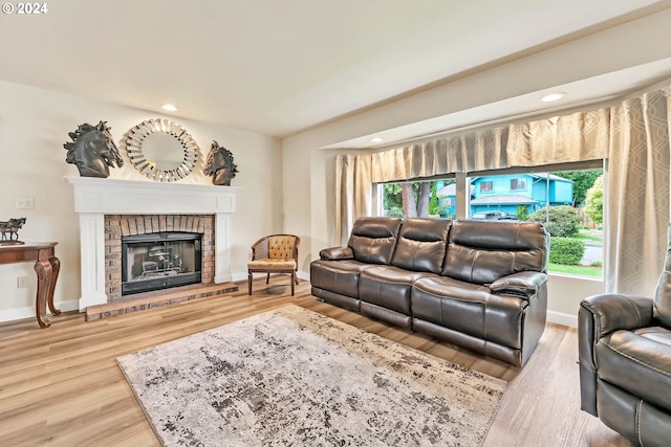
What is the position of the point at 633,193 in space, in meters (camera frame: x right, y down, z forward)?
(2.44, -0.25, 2.33)

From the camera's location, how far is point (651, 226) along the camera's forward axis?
7.21 ft

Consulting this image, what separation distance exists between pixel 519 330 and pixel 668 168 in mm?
1692

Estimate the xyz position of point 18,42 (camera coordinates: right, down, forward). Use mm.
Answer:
(-2367, -1354, 2123)

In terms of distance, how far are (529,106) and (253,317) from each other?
3392 mm

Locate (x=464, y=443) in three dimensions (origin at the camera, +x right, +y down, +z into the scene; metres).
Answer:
(0.61, 1.03, 1.34)

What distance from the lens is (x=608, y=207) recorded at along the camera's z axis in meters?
2.50

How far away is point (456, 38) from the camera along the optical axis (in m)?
2.08

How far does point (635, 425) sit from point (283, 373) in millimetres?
1798

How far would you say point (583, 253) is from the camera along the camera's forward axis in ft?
9.33

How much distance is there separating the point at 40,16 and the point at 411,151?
353 centimetres

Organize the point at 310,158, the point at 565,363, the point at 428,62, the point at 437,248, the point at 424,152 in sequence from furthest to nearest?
the point at 310,158, the point at 424,152, the point at 437,248, the point at 428,62, the point at 565,363

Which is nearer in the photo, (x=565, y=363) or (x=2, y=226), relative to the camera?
(x=565, y=363)

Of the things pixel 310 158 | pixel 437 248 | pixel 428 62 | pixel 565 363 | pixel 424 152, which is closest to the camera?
pixel 565 363

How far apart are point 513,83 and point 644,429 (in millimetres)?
2407

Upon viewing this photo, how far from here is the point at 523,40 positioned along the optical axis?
2121 mm

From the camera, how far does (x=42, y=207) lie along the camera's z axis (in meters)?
3.01

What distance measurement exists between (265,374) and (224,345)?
23.0 inches

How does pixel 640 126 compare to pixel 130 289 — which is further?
pixel 130 289

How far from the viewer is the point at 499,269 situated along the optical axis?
8.46 feet

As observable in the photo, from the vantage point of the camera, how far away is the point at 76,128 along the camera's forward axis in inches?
124

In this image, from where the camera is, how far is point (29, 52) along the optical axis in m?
2.26

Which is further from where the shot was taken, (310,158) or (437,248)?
(310,158)
